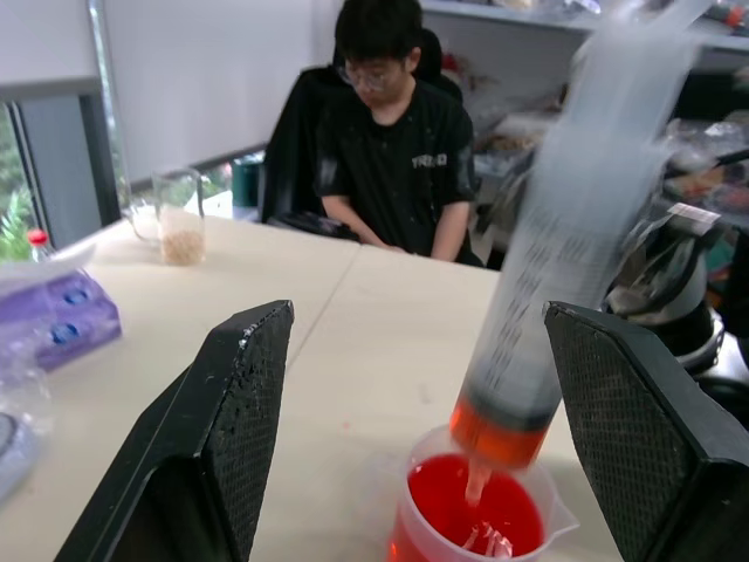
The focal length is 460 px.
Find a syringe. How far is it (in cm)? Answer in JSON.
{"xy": [562, 258], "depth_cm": 18.3}
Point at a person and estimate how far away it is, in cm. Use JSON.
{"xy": [398, 141], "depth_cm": 110.5}
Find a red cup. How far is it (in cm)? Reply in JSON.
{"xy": [475, 528], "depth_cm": 27.3}
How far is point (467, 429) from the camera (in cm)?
23.4
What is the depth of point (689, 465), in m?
0.06
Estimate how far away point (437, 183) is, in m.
1.16
